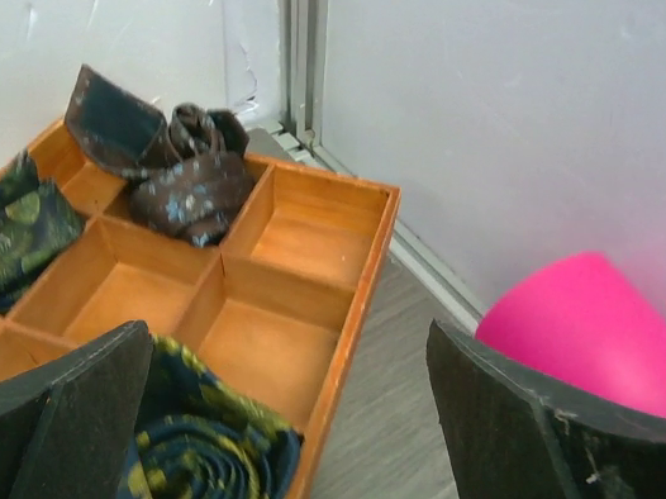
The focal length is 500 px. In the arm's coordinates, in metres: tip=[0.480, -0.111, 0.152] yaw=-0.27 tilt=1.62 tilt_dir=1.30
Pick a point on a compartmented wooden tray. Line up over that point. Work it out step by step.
Compartmented wooden tray: pixel (270, 305)
Where the gripper would land: (289, 448)
Gap right in the image ≈ -0.013 m
Gap up in the image ≈ 0.106 m
Image right, in the arm's axes = (cos(yaw), sin(yaw)) = (cos(-0.27), sin(-0.27)) = (0.964, -0.267)
Image up, in the arm's axes = (-sin(yaw), cos(yaw)) = (0.267, 0.964)
Move = gap right × image right + gap up × image up = -0.013 × (0.964, -0.267) + 0.106 × (0.267, 0.964) = (0.016, 0.106) m
Goal = tip + move = (0.480, -0.111) + (0.016, 0.106) = (0.496, -0.005) m
Distance to move = √(0.016² + 0.106²) = 0.107 m
Lined up already (within 0.02 m)? 0.107 ≥ 0.02, so no
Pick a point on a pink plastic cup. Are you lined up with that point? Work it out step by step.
Pink plastic cup: pixel (574, 322)
Where the gripper would land: (289, 448)
Gap right in the image ≈ 0.135 m
Gap up in the image ≈ 0.054 m
Image right, in the arm's axes = (cos(yaw), sin(yaw)) = (cos(-0.27), sin(-0.27)) = (0.964, -0.267)
Image up, in the arm's axes = (-sin(yaw), cos(yaw)) = (0.267, 0.964)
Move = gap right × image right + gap up × image up = 0.135 × (0.964, -0.267) + 0.054 × (0.267, 0.964) = (0.145, 0.016) m
Goal = tip + move = (0.480, -0.111) + (0.145, 0.016) = (0.625, -0.095) m
Distance to move = √(0.145² + 0.016²) = 0.146 m
Lined up (within 0.02 m)? 0.146 ≥ 0.02, so no
